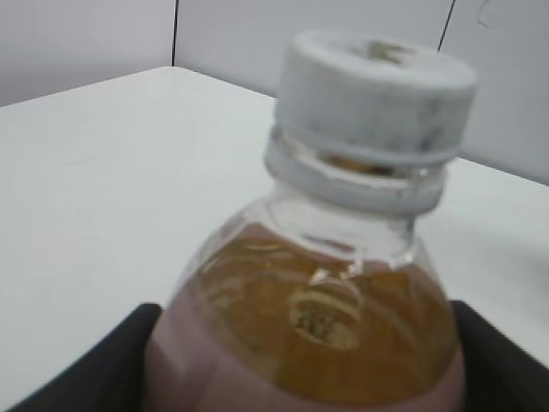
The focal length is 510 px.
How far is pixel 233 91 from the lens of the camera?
2.276 ft

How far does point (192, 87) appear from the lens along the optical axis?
0.68 meters

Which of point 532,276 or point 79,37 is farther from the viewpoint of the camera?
point 79,37

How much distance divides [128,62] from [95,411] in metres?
0.68

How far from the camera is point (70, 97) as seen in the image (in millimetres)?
572

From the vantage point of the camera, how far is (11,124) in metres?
0.49

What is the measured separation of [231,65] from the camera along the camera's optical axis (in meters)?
0.72

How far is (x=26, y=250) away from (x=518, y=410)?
0.33 meters

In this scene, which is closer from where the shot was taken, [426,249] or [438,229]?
[426,249]

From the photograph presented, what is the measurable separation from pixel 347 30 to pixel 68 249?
0.44 metres

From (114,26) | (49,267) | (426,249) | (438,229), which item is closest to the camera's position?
(49,267)

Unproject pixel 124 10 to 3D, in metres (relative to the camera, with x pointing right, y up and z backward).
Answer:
(-0.195, 0.254, -0.663)

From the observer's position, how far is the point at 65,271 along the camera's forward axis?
326 mm

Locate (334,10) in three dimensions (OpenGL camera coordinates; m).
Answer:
(0.075, 0.243, -0.626)

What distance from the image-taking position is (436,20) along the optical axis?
578 mm

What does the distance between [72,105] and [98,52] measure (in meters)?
0.14

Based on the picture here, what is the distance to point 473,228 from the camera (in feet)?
1.53

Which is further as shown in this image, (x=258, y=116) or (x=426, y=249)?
(x=258, y=116)

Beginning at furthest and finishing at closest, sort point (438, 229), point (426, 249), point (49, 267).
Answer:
point (438, 229) → point (426, 249) → point (49, 267)

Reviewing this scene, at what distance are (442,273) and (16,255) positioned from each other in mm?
302

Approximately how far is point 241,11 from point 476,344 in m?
0.66

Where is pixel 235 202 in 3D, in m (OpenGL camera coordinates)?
(-0.034, 0.003, -0.435)

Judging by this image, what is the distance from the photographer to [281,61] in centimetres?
68.1
